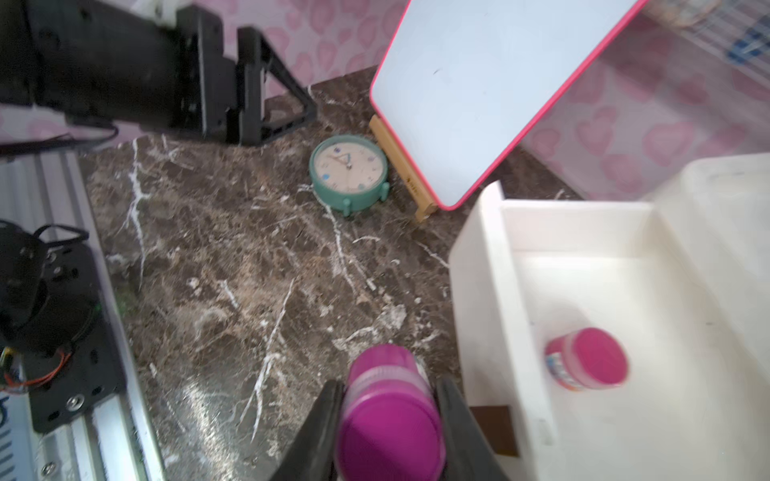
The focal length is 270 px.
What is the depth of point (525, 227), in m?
0.198
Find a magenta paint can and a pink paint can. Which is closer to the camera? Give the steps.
Magenta paint can: pixel (389, 435), depth: about 7.2 cm
Pink paint can: pixel (586, 361), depth: about 16.3 cm
Compare the depths: 7.2 < 16.3
Closer to the camera: magenta paint can
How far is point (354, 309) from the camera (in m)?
0.358
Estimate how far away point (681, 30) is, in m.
0.276
